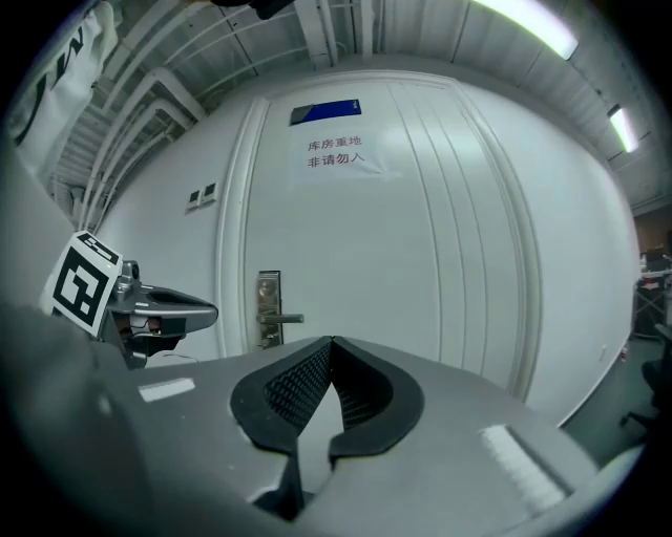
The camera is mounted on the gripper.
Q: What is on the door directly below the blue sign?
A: A white paper with red Chinese writing is below the blue sign.
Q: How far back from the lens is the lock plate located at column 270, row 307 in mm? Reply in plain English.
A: 412 mm.
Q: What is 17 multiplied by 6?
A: It is 102.
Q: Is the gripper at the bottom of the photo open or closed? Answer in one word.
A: Closed
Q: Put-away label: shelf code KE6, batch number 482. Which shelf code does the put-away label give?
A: The label gives shelf code KE6.
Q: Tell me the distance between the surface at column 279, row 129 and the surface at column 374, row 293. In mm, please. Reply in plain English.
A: About 693 mm.
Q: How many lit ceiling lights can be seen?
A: Two lit ceiling lights can be seen.
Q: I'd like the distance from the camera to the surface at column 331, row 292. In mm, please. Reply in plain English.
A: It's about 403 mm away.
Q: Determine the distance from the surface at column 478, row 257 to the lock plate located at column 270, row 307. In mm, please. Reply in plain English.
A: It's about 593 mm.
